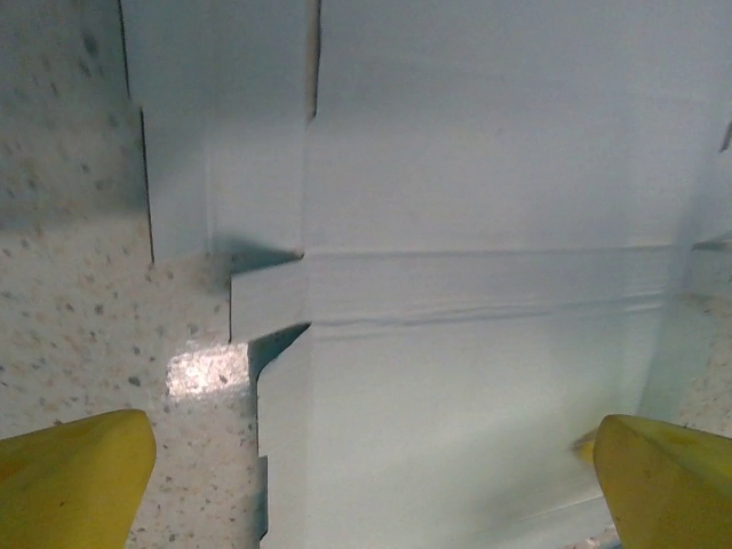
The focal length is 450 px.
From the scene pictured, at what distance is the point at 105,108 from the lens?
0.125 meters

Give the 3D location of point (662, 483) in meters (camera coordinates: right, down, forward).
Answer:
(0.049, 0.034, 0.072)

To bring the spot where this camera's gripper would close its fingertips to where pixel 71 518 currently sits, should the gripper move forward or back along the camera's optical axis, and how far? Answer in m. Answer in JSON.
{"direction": "back", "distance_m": 0.023}

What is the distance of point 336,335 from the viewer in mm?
173

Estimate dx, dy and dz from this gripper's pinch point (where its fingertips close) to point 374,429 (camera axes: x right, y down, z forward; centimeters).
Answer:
(0.2, 3.4, 10.1)

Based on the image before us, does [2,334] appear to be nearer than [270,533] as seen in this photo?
Yes

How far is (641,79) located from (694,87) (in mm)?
31

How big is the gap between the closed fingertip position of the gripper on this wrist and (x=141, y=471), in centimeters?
4.8

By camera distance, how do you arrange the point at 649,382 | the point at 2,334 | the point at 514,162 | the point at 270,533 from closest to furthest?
the point at 2,334 → the point at 514,162 → the point at 270,533 → the point at 649,382

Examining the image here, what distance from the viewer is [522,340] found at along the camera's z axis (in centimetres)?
20.5

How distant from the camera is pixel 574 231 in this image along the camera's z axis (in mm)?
193

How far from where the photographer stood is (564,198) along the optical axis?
0.186 meters

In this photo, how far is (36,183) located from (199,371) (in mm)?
78

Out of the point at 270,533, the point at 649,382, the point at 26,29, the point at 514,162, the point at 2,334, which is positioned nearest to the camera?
the point at 26,29

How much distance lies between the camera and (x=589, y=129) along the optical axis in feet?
0.587

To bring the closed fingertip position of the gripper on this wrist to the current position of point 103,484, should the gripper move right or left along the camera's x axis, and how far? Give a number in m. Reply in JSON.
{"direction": "left", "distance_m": 0.048}

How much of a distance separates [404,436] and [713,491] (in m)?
0.149

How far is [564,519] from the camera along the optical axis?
264mm

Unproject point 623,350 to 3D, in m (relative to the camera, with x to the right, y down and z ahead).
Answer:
(0.134, 0.040, 0.230)

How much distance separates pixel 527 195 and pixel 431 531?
6.91 inches

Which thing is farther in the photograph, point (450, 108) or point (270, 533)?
point (270, 533)

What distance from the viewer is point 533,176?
0.583ft

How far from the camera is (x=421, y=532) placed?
22.7 centimetres

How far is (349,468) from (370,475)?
0.040ft

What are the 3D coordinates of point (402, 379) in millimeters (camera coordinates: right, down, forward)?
(15, 45, 190)

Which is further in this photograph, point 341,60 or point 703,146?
point 703,146

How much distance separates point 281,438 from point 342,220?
3.65 inches
